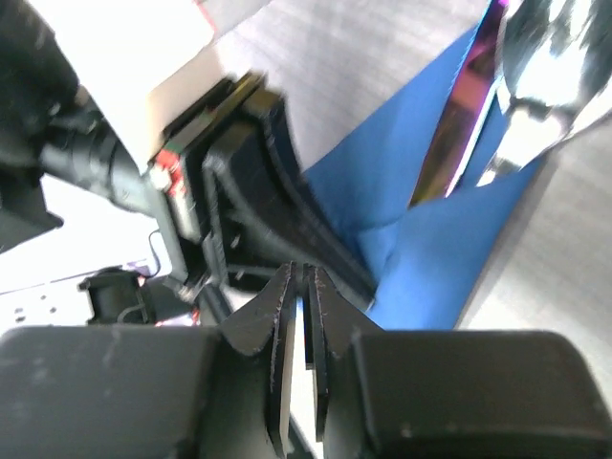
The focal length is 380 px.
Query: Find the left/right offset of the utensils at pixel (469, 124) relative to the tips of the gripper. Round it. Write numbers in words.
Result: right seven centimetres
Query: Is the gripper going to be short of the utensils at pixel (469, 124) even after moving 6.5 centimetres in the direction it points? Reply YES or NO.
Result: NO
